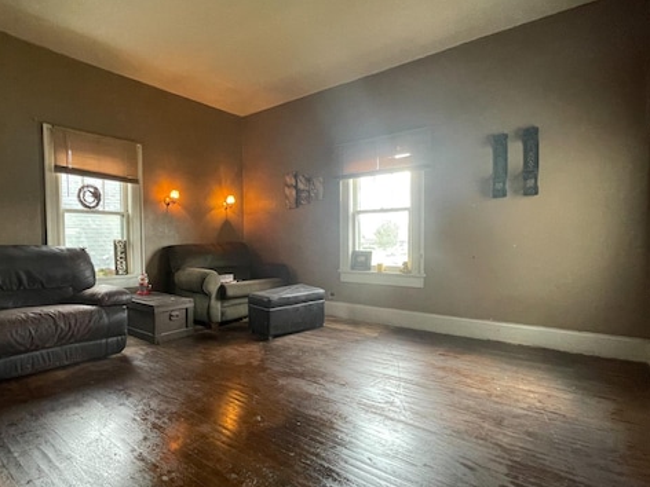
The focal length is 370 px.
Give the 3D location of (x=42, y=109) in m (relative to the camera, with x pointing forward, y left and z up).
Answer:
(3.63, 3.12, 1.48)

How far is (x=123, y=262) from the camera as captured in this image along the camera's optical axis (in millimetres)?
4434

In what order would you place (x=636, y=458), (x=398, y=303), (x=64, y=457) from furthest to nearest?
1. (x=398, y=303)
2. (x=636, y=458)
3. (x=64, y=457)

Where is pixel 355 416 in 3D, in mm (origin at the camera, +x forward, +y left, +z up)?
(2302, -169, -1052)

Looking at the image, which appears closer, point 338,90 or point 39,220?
point 39,220

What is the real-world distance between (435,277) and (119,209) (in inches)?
156

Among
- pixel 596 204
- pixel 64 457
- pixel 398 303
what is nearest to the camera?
pixel 64 457

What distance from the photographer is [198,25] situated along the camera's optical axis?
11.1ft

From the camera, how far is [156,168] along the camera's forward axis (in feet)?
15.6

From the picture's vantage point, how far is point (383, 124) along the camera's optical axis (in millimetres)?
4642

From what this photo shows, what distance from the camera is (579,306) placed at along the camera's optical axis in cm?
363

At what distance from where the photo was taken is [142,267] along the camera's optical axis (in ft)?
15.1

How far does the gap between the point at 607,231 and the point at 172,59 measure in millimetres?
4688

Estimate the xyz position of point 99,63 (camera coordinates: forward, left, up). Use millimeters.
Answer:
(4015, 2705, 2151)

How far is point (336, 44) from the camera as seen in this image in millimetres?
3910

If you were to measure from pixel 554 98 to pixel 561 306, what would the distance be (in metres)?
1.93

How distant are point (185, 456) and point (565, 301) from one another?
3.49 meters

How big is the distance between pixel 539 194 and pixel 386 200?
161cm

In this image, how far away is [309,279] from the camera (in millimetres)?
5361

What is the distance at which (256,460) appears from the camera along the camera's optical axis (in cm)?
179

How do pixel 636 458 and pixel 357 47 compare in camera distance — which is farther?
pixel 357 47

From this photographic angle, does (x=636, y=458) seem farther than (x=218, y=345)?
No

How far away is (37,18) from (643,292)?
233 inches
